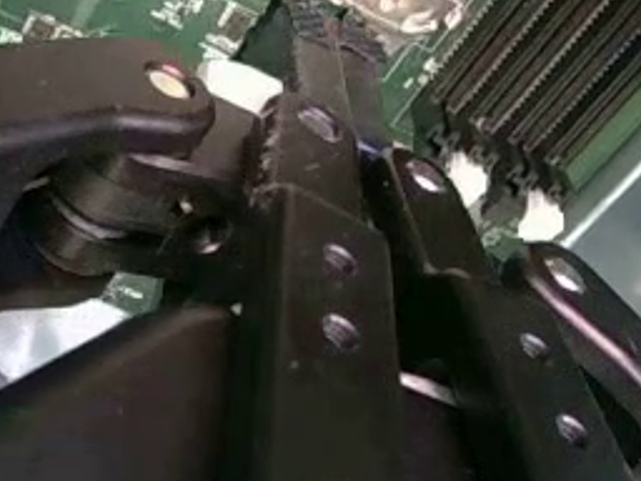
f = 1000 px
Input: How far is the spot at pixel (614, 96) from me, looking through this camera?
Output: 8.4 in
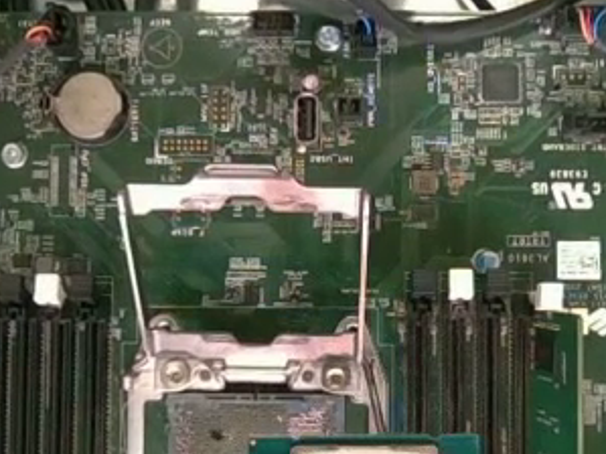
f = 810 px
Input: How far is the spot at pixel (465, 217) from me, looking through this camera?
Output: 9.4 in
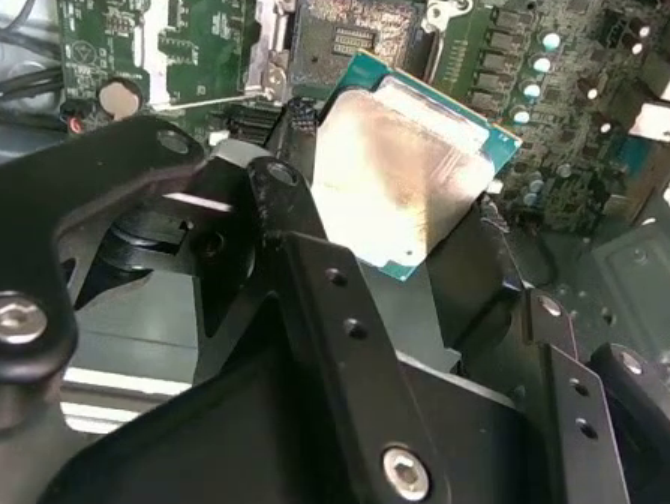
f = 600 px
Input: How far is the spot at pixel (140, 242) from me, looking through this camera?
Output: 4.0 in
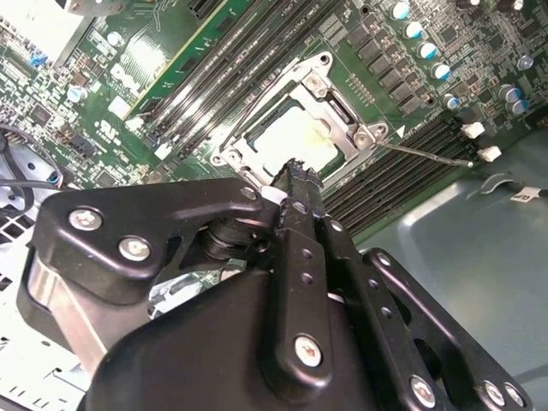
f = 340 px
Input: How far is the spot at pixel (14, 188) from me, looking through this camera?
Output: 10.8 in
